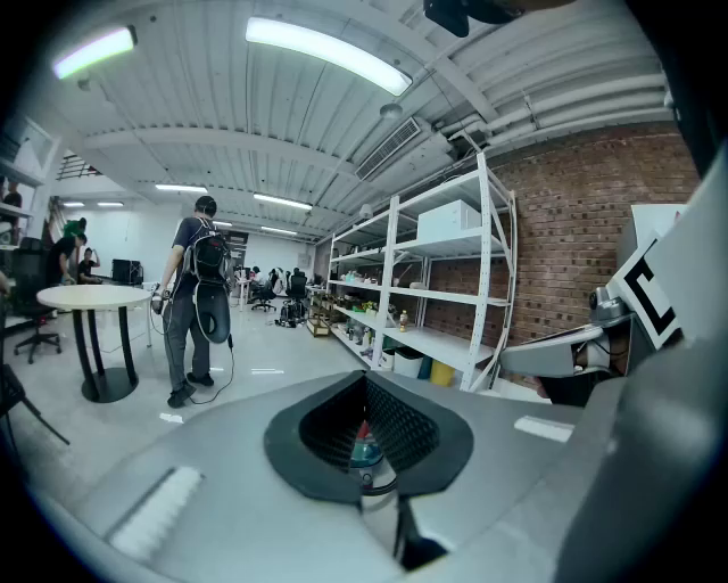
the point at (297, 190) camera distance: 333.1 cm
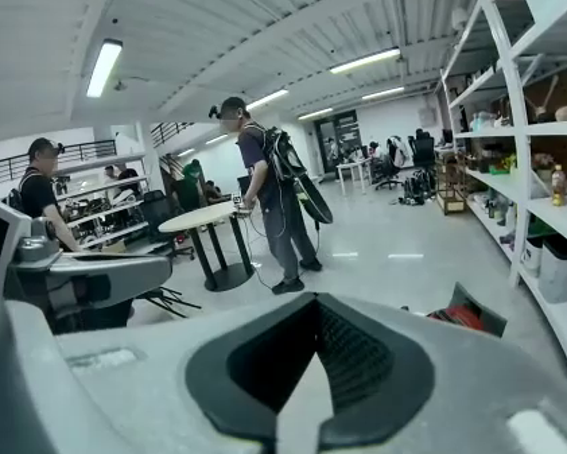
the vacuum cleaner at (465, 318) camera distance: 49.1 cm
